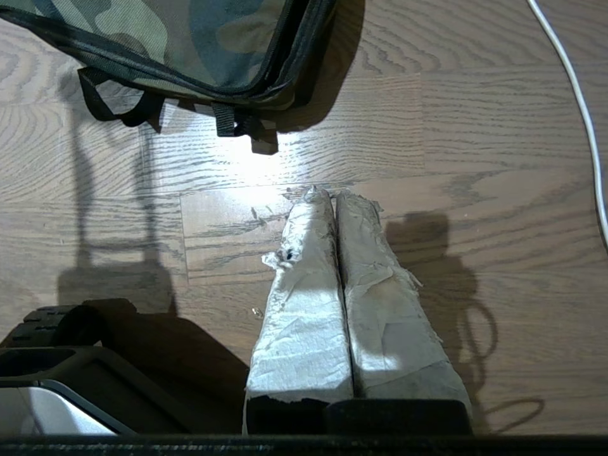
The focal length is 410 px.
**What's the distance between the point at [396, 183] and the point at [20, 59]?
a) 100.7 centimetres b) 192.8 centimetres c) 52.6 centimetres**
c) 52.6 centimetres

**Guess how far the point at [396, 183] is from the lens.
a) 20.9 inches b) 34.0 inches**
a) 20.9 inches

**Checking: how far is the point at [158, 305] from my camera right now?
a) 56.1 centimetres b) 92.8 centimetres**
a) 56.1 centimetres

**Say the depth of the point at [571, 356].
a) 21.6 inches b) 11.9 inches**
a) 21.6 inches

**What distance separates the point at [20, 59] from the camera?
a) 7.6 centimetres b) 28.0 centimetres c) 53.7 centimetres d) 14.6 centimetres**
c) 53.7 centimetres

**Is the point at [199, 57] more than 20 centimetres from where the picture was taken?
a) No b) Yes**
b) Yes

